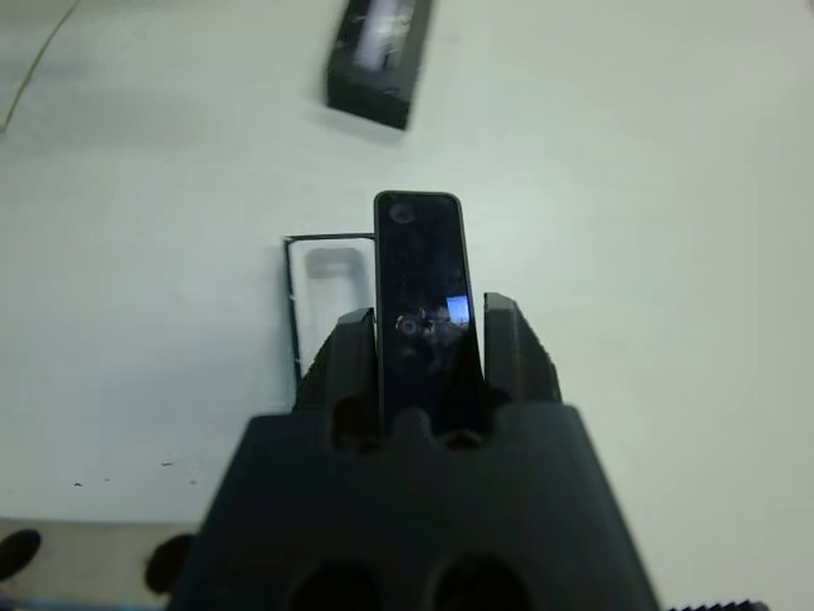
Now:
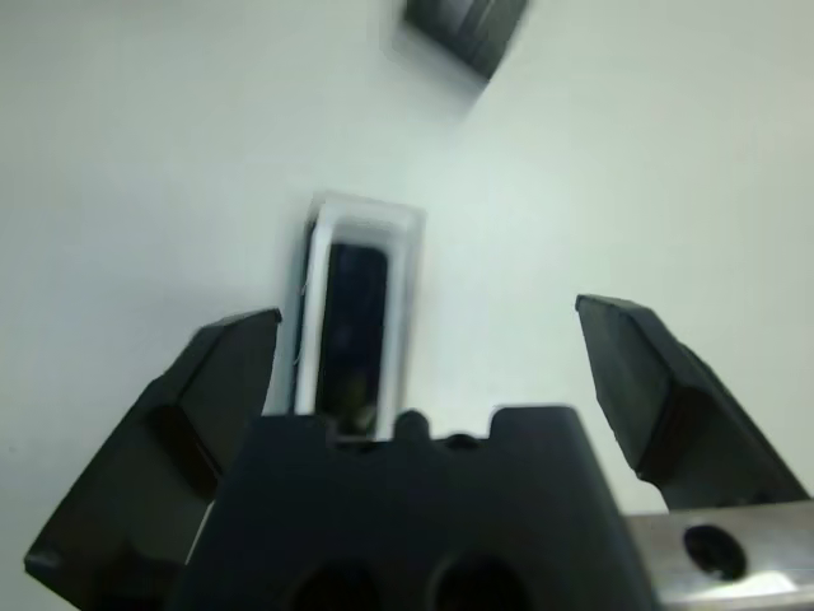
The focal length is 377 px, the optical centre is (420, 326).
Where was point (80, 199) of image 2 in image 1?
[88, 274]
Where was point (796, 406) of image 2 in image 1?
[784, 328]
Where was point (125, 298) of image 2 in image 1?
[138, 350]
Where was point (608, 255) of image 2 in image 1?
[560, 228]
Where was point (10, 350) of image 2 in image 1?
[45, 415]
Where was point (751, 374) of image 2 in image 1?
[728, 307]
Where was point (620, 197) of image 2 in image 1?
[557, 177]
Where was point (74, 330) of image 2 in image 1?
[98, 386]
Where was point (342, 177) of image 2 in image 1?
[307, 211]
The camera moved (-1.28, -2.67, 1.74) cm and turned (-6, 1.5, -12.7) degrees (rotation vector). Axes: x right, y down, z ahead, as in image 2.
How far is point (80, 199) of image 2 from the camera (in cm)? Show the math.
Same point in image 1: (88, 274)
Lens distortion: small
Corrected for the turn = (88, 274) rotated by (6, -1.5, 12.7) degrees = (85, 154)
Parallax in y = 154 - 199 = -45 px
Pixels from centre = 154 - 326 = -172 px
Depth = (focal length × move down - pixels from centre × move ahead) / parallax = (377 × (-2.67) - (-172) × 1.74) / (-45) = (-1006.59 - (-299.28)) / (-45) = -707.31 / (-45) = 15.7 cm
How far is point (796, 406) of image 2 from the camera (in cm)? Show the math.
Same point in image 1: (784, 328)
Lens distortion: too large to triangulate
Depth by eye ≈ 26.5 cm
